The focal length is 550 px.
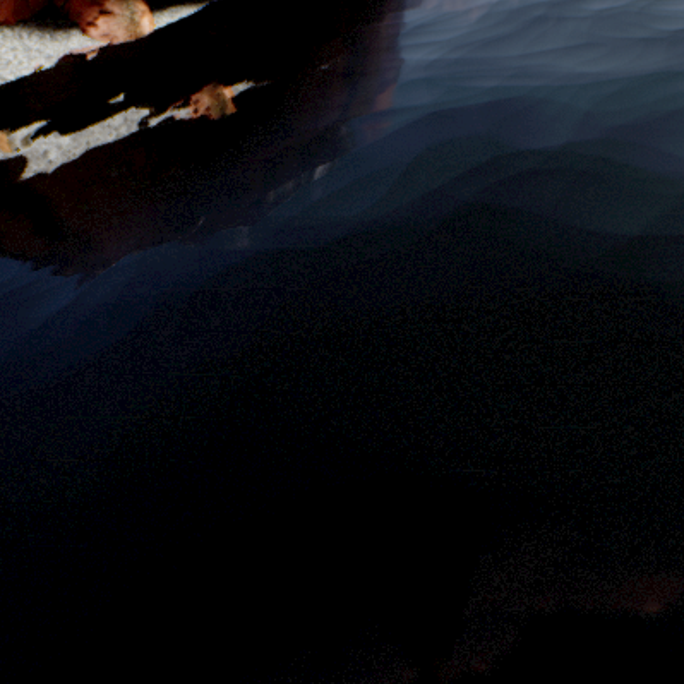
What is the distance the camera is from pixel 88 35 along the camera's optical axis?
31.9 meters

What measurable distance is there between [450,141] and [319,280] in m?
6.43

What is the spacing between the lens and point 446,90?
17.7m

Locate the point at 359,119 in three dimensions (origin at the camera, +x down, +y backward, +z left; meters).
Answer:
(-6.86, -17.32, -0.49)

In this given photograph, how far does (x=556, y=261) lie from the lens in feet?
34.9

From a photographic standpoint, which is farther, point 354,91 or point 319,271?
point 354,91

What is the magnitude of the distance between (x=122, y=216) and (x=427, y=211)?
27.9 feet

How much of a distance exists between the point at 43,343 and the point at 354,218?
744cm

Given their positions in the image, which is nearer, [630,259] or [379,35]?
[630,259]

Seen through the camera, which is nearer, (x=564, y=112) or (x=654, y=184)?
(x=654, y=184)

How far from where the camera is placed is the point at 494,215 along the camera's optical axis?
12.2 meters

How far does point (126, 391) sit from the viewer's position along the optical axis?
1000cm

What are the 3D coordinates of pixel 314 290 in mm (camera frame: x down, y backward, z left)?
(-1034, -11203, 577)

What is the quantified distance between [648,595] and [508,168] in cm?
1018

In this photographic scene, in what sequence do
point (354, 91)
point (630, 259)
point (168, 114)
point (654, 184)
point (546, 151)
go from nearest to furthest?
point (630, 259) → point (654, 184) → point (546, 151) → point (354, 91) → point (168, 114)

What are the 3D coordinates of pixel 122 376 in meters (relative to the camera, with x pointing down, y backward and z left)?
(0.66, -10.33, 4.21)

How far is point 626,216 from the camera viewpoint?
11290mm

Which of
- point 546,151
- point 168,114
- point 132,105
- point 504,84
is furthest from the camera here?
point 132,105

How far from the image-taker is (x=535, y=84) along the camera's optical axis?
1683 centimetres

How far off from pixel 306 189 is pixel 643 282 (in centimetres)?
836

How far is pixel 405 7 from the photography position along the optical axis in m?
25.7

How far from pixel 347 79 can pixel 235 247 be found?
1051 cm

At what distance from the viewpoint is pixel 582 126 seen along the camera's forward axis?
14.4 meters
